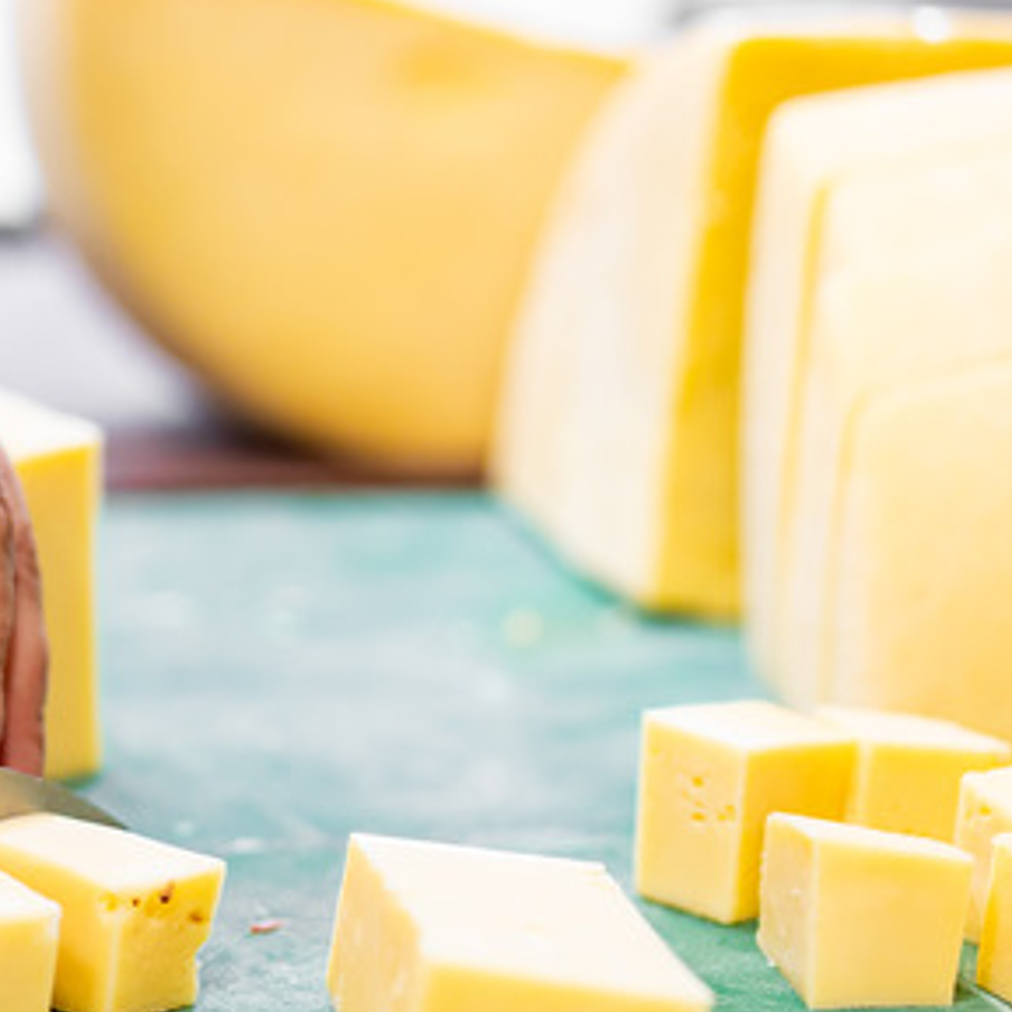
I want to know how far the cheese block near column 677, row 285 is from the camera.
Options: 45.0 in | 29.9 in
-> 29.9 in
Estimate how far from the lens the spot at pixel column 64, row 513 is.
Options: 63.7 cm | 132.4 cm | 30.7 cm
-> 63.7 cm
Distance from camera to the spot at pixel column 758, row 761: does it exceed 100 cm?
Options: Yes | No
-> No
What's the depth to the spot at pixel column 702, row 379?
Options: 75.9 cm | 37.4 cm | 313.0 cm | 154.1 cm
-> 75.9 cm
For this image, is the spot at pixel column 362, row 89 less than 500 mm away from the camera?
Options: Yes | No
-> No
